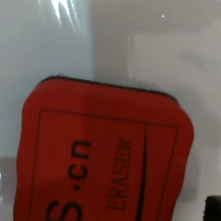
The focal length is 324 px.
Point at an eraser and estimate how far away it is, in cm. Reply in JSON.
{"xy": [100, 176], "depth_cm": 11.2}
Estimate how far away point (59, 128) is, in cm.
10.8
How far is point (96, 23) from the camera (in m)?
0.11
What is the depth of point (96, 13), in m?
0.11
